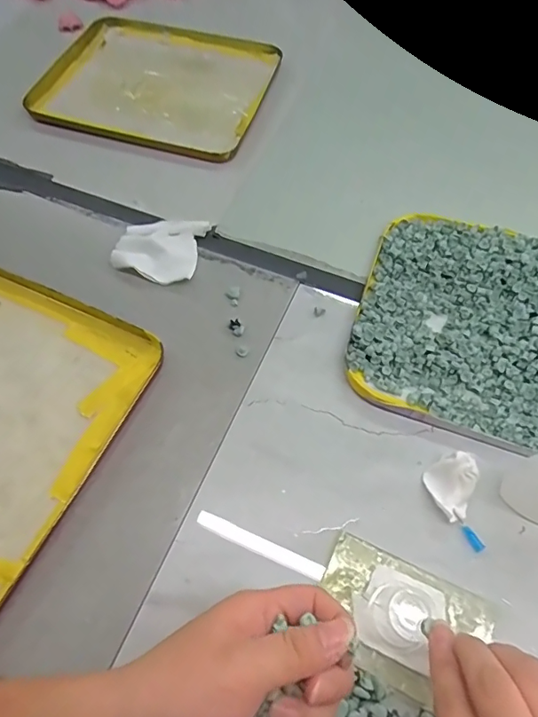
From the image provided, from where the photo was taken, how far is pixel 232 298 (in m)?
0.43

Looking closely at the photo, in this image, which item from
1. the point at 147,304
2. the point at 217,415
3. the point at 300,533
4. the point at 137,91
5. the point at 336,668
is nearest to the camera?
the point at 336,668

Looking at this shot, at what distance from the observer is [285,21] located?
59.6 cm

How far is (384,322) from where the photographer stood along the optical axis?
0.40 meters

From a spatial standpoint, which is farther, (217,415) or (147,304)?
(147,304)

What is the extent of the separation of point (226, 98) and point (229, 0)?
0.20m

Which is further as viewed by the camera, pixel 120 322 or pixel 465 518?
pixel 120 322

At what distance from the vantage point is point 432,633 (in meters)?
0.26

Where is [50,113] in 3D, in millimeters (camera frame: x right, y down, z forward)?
(-239, -268, 538)

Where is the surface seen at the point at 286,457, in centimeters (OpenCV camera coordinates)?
(1.3, 7.3, 36.3)

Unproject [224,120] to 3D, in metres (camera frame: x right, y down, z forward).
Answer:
(-0.048, -0.254, 0.525)

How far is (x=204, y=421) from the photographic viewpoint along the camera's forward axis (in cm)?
37.2

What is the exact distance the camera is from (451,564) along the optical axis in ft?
1.07

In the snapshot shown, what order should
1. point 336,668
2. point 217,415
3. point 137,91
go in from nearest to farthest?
1. point 336,668
2. point 217,415
3. point 137,91

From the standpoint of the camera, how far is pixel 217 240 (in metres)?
0.46

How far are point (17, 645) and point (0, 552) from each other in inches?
2.30

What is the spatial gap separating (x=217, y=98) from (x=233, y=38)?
0.13 meters

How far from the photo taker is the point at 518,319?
403 mm

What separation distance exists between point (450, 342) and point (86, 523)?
301 millimetres

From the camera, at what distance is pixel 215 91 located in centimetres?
54.6

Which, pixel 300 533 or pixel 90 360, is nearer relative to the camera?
pixel 300 533

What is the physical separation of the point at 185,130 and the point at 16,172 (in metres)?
0.18

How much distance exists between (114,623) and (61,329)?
231mm
